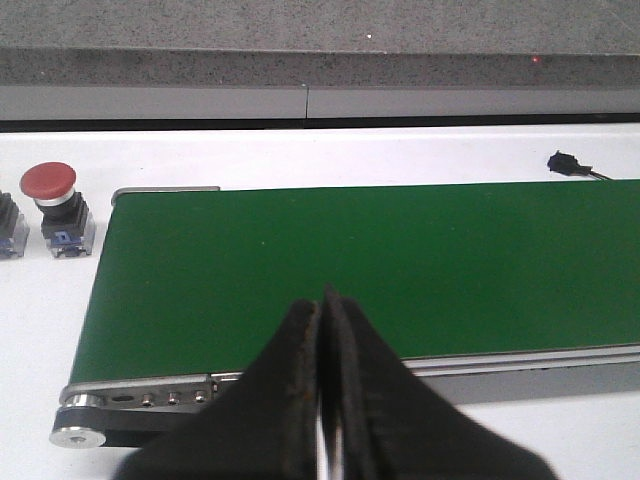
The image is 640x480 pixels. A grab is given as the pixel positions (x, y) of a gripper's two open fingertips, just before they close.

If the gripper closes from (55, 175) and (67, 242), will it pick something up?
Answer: Yes

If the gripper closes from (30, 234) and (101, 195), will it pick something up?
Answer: Yes

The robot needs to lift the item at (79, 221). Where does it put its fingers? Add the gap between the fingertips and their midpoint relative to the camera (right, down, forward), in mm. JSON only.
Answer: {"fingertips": [[18, 221], [99, 193]], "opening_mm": 60, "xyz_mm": [-204, -10, 390]}

